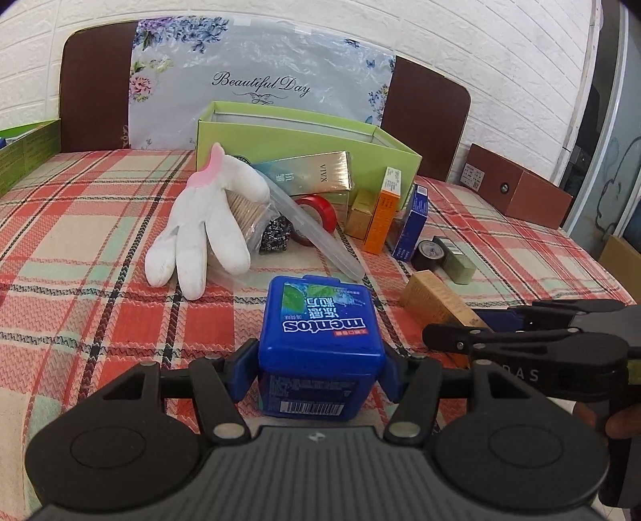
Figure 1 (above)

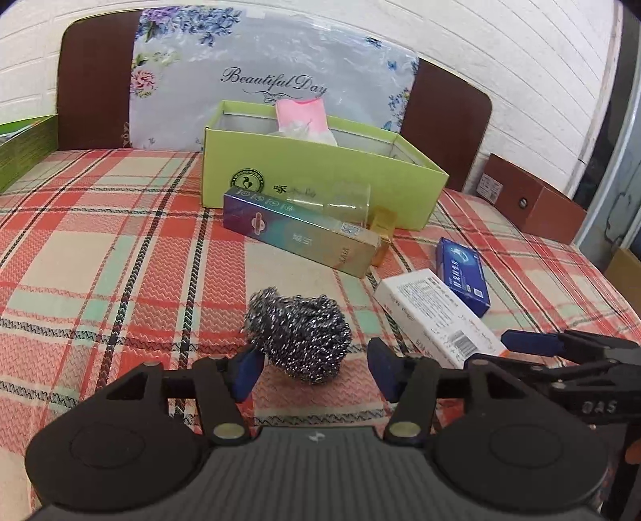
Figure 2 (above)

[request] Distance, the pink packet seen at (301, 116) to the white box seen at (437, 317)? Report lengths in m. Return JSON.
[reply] {"answer_m": 0.305}
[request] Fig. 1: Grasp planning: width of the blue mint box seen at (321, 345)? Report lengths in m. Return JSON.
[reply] {"answer_m": 0.050}
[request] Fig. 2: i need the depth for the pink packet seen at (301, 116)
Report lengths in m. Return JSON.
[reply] {"answer_m": 0.362}
